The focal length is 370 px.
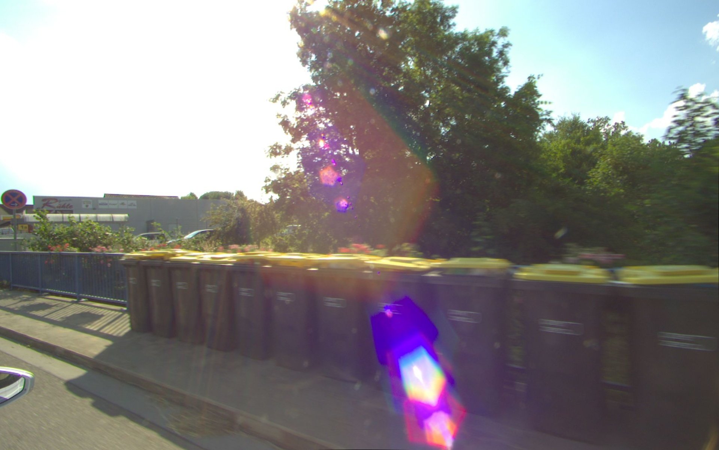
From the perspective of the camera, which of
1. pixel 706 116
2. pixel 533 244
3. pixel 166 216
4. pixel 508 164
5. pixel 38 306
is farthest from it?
pixel 166 216

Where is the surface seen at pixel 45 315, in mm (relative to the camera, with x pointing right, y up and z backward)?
(-5416, -1381, -6331)

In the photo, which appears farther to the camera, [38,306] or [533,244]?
[533,244]

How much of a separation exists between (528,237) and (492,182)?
4484 mm

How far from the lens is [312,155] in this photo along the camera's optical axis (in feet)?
43.7

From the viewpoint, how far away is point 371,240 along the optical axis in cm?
1298

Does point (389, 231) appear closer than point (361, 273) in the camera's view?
No

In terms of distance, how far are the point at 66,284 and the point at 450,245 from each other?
12.0 metres

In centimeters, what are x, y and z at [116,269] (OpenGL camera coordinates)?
(-458, -68, -692)

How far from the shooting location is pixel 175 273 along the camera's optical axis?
4.65m

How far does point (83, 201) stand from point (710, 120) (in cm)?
4056

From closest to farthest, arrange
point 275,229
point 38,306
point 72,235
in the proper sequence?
point 38,306 < point 72,235 < point 275,229

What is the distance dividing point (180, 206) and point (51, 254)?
102 ft

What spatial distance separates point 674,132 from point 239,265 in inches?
341

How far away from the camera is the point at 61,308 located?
6.85 metres

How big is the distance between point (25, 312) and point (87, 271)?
1.19 meters

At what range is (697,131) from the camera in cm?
635

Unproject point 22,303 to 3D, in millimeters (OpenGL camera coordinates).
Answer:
(-6853, -1387, -7467)

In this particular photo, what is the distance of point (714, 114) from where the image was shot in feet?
18.9

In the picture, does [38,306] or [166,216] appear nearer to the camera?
[38,306]

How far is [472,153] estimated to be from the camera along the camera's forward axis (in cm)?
1367

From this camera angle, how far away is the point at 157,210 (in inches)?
1425

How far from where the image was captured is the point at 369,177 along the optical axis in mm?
12646
